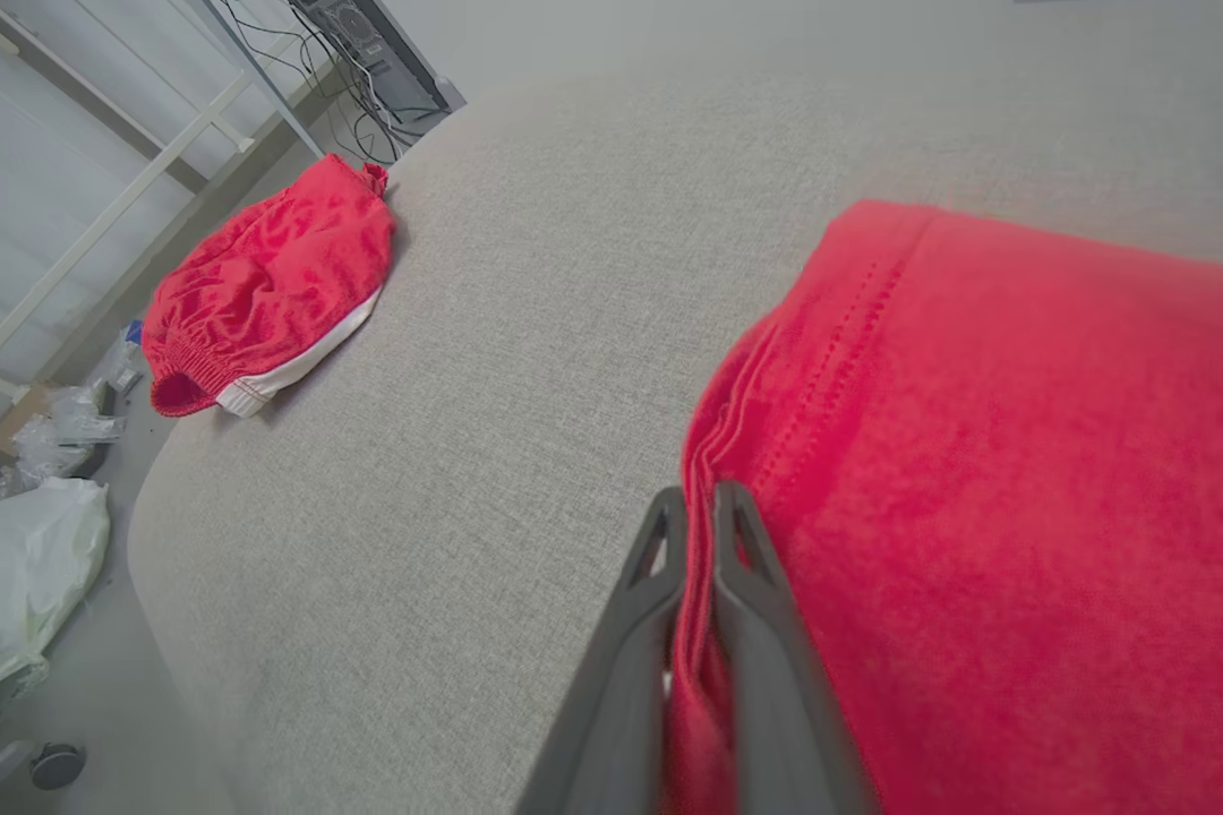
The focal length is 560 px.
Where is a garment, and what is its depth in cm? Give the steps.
Pixel: (264, 301)
Edges: (152, 387), (385, 206)
Size in the image = √((385 − 152)² + (387 − 206)²) = 295 px
True size ≈ 17.3 cm
Distance = focal length × true size / size in the image = 560 × 17.3 / 295 = 32.8 cm
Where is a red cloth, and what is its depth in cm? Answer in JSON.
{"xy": [1063, 437], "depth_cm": 11.9}
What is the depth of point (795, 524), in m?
0.130
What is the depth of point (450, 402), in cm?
24.0
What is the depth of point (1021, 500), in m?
0.119
